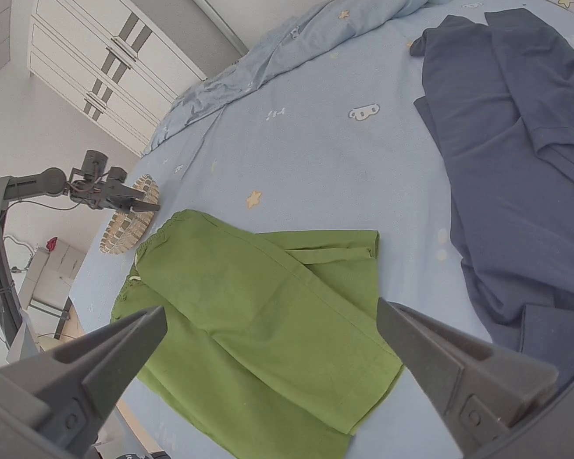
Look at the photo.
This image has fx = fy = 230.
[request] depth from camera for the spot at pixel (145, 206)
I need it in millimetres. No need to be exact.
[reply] Roughly 501 millimeters
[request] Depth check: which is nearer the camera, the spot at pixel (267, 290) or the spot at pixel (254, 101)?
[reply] The spot at pixel (267, 290)
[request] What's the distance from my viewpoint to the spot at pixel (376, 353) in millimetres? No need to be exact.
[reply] Roughly 177 millimeters
